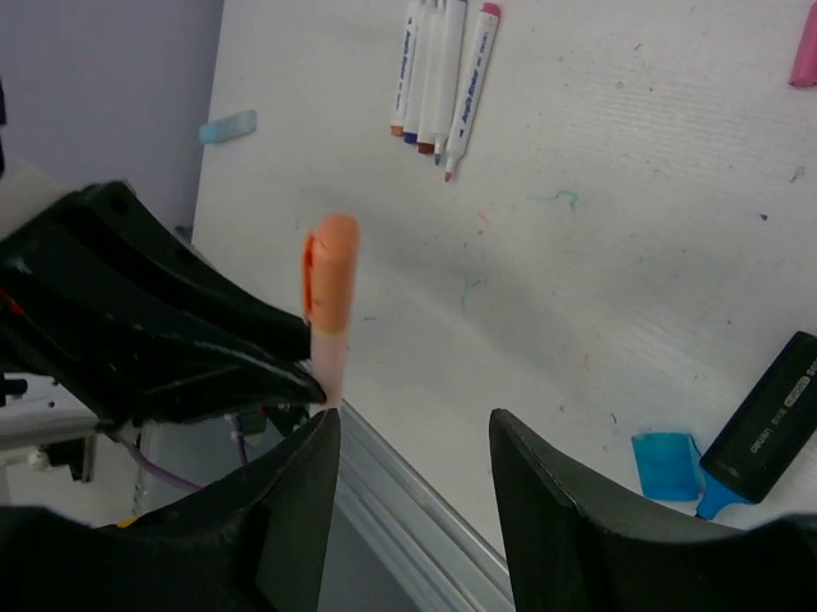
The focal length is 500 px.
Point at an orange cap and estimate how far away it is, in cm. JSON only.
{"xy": [332, 270], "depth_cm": 16.2}
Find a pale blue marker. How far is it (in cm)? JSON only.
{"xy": [229, 126], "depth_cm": 57.2}
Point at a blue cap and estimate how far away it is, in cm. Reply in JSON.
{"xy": [667, 462], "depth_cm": 24.3}
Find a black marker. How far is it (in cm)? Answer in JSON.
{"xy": [766, 418], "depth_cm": 20.9}
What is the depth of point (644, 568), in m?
0.055
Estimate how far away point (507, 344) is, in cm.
32.0
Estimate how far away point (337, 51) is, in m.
0.436
